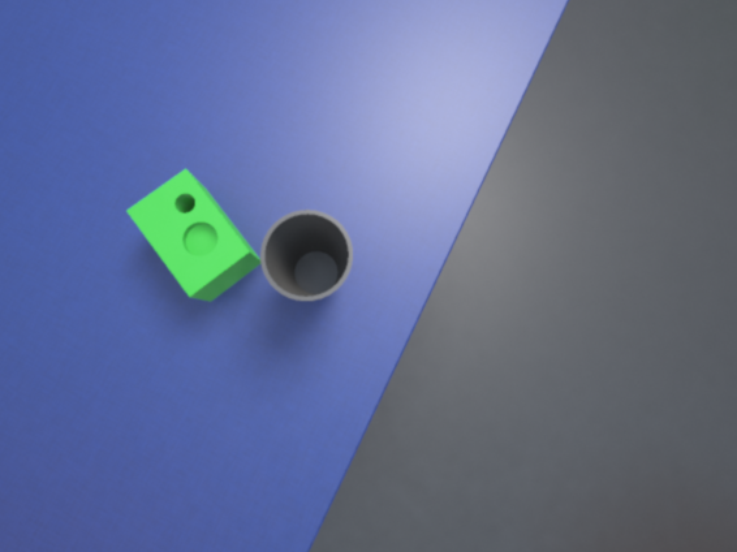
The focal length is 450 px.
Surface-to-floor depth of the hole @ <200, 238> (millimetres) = 8
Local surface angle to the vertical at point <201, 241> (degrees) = 90
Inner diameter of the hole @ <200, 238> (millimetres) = 29
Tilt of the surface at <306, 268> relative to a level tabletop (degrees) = 0
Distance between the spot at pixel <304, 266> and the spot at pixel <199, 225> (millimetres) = 99
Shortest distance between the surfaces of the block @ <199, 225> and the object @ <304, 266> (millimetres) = 24
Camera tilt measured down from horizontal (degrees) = 83
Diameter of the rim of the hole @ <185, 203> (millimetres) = 17
